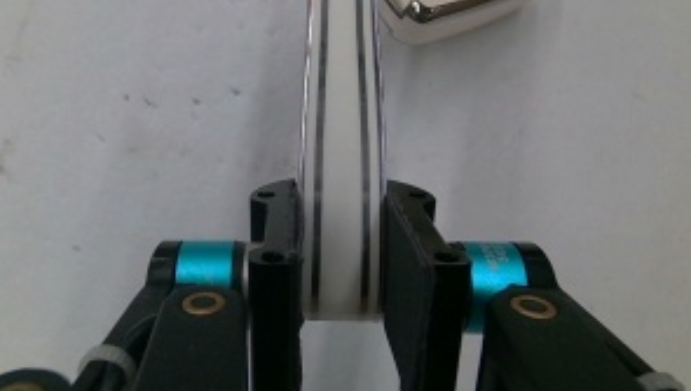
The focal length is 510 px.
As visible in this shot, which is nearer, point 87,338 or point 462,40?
point 87,338

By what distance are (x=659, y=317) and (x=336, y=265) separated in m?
0.127

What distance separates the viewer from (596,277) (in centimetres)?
16.7

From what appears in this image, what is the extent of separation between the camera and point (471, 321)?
0.077 metres

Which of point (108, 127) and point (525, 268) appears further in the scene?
point (108, 127)

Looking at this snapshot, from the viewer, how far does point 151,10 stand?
0.597 feet

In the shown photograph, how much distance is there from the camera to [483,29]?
0.609 feet

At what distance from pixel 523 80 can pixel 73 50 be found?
0.161m

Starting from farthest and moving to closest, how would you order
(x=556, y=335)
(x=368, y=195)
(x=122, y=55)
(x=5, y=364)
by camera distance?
(x=122, y=55), (x=5, y=364), (x=368, y=195), (x=556, y=335)

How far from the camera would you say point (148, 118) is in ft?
0.566

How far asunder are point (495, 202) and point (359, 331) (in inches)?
2.39

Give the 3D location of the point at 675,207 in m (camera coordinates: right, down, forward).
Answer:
(0.104, 0.004, 0.174)

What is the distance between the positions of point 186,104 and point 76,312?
3.12 inches

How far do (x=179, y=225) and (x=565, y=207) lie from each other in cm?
12.6

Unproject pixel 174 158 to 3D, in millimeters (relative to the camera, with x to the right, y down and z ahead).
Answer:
(-59, -13, 170)

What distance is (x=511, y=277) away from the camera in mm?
80

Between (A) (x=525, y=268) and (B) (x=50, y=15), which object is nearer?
(A) (x=525, y=268)

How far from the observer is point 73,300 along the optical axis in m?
0.157

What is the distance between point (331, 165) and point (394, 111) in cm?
9.3

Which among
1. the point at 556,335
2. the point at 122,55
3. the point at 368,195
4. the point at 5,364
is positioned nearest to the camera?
the point at 556,335

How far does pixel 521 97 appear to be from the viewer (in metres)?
0.180

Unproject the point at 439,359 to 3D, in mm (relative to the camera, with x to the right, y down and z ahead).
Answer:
(14, 24, 77)

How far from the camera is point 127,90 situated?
175mm
